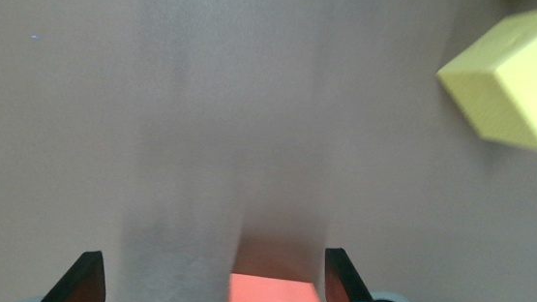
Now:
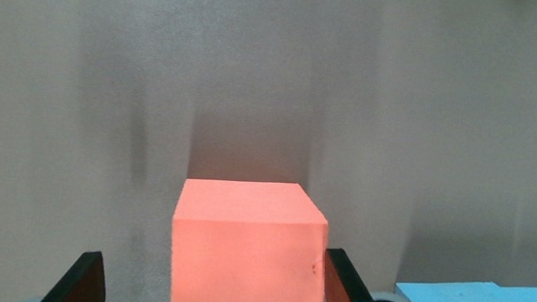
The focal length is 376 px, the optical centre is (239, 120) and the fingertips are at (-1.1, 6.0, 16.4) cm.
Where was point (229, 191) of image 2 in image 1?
[264, 291]
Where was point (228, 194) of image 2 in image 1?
[263, 295]
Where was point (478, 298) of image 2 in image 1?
out of view
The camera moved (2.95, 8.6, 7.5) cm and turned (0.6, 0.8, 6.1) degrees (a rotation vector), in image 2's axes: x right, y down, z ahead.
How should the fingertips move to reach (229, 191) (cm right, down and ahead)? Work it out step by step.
Same point in image 1: (264, 291)
Lens distortion: small
Without the rotation = (264, 291) rotated by (-0.6, -0.8, -6.1) degrees = (277, 292)
Parallax in y = 292 - 191 = 101 px
Pixels from centre = 292 - 120 = 172 px
Depth = (focal length × move down - pixels from centre × move ahead) / parallax = (376 × 8.6 - 172 × 7.5) / 101 = (3233.6 - 1290) / 101 = 1943.6 / 101 = 19.2 cm
Right of the camera = (x - centre x) × depth / focal length = (229 - 239) × 19.2 / 376 = -0.5 cm
Down from the camera = (y - centre y) × depth / focal length = (191 - 120) × 19.2 / 376 = 3.6 cm
From the fingertips = (right, down, depth) - fingertips = (-0.5, 3.6, 19.2) - (-1.1, 6.0, 16.4) = (0.6, -2.4, 2.8) cm
Between the fingers? no
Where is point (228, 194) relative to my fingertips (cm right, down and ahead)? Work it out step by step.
Same point in image 1: (263, 295)
Lens distortion: small
Without the rotation = (263, 295) rotated by (-0.6, -0.8, -6.1) degrees = (277, 296)
Parallax in y = 296 - 194 = 102 px
Pixels from centre = 296 - 120 = 176 px
Depth = (focal length × move down - pixels from centre × move ahead) / parallax = (376 × 8.6 - 176 × 7.5) / 102 = (3233.6 - 1320) / 102 = 1913.6 / 102 = 18.8 cm
Right of the camera = (x - centre x) × depth / focal length = (228 - 239) × 18.8 / 376 = -0.6 cm
Down from the camera = (y - centre y) × depth / focal length = (194 - 120) × 18.8 / 376 = 3.7 cm
From the fingertips = (right, down, depth) - fingertips = (-0.6, 3.7, 18.8) - (-1.1, 6.0, 16.4) = (0.5, -2.3, 2.4) cm
Between the fingers? no
